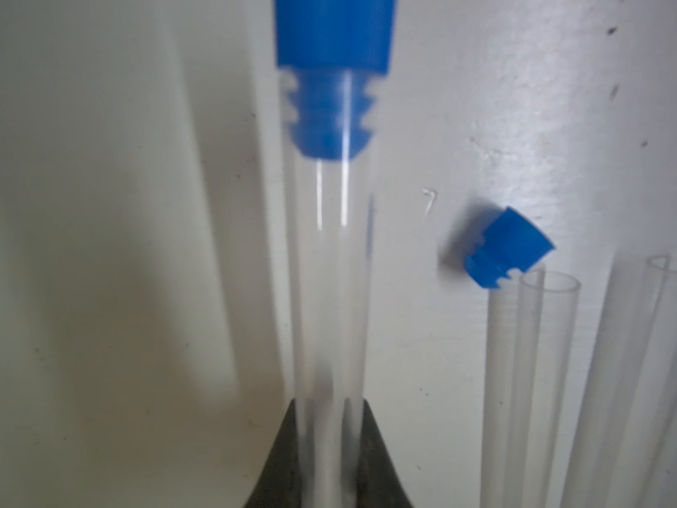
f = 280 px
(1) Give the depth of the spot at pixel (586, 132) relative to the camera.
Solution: 3.3 inches
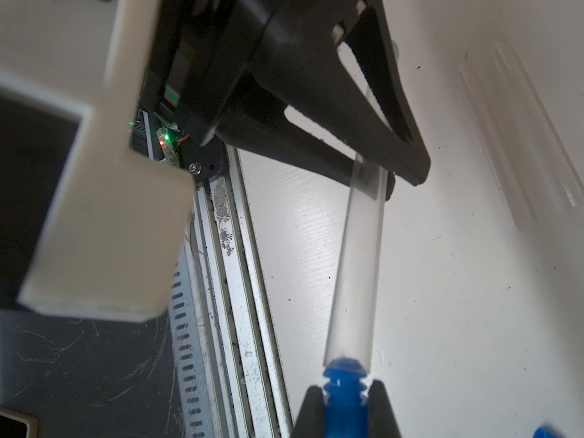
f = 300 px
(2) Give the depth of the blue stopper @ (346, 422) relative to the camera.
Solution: 3.1 inches
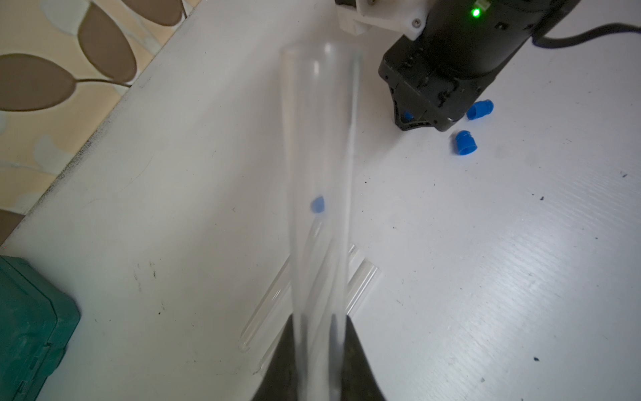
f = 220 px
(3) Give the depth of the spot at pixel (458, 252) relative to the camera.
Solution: 8.3 inches
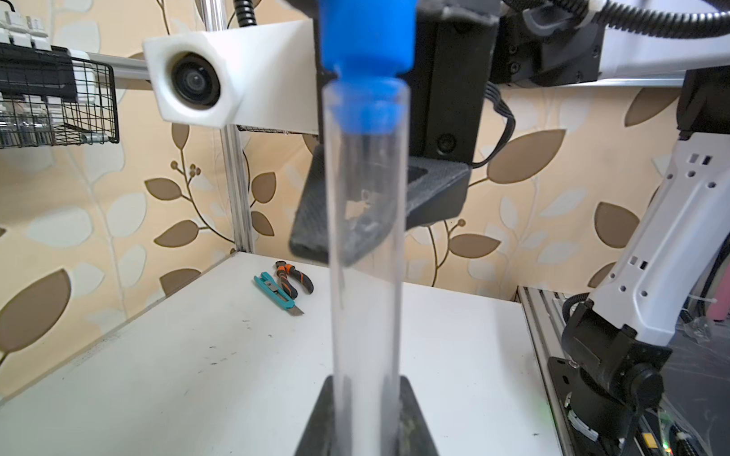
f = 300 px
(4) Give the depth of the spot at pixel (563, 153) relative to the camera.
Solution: 22.5 inches
